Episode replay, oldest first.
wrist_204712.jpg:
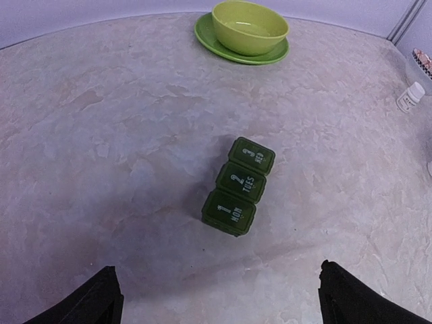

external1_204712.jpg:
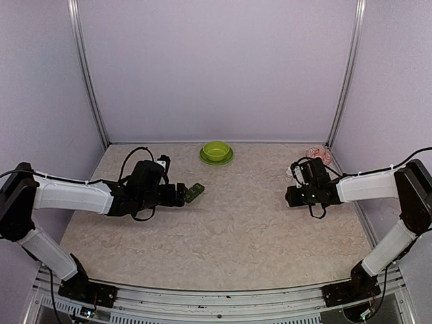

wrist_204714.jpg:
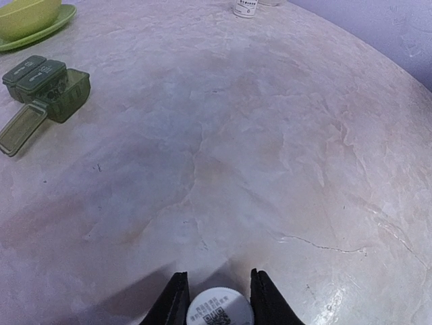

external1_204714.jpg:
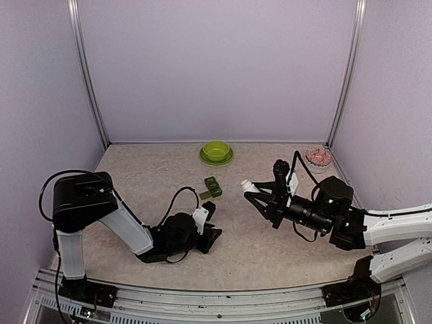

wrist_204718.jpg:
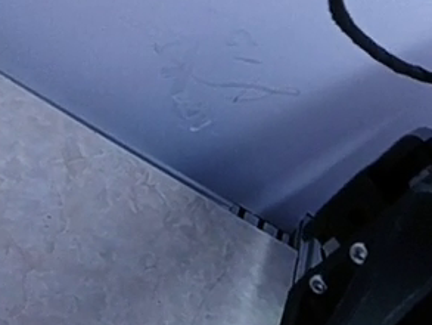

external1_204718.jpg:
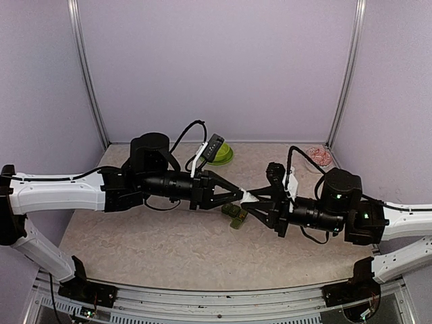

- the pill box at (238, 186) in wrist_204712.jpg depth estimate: 20.2 centimetres.
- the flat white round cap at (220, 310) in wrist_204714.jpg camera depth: 8.1 centimetres.
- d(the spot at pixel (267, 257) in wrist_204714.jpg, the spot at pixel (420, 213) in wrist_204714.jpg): 14.8 centimetres.
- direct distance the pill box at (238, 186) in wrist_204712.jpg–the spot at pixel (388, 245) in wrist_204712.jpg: 20.4 centimetres.
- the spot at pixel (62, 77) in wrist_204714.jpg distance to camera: 14.8 centimetres.
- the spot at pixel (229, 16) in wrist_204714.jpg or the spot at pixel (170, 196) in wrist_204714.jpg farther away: The spot at pixel (229, 16) in wrist_204714.jpg.
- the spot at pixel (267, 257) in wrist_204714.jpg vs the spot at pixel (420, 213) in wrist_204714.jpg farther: The spot at pixel (420, 213) in wrist_204714.jpg.
